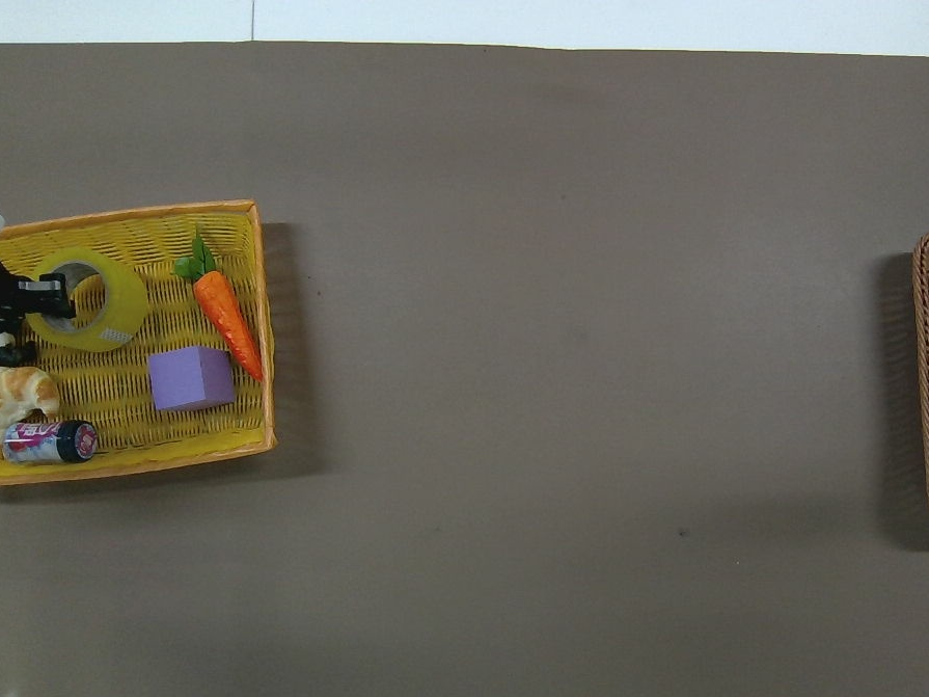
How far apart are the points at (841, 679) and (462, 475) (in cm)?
49.8
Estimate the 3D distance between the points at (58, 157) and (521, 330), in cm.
61.2
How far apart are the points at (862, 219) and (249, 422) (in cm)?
77.2
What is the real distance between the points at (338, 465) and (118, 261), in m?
0.356
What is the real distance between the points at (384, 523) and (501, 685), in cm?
23.1
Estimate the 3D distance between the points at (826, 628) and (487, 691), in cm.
40.0
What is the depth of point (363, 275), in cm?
86.5
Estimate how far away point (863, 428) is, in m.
0.845
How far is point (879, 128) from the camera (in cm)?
87.9
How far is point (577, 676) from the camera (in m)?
0.820
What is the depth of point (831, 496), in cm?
84.2
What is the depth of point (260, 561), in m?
0.828
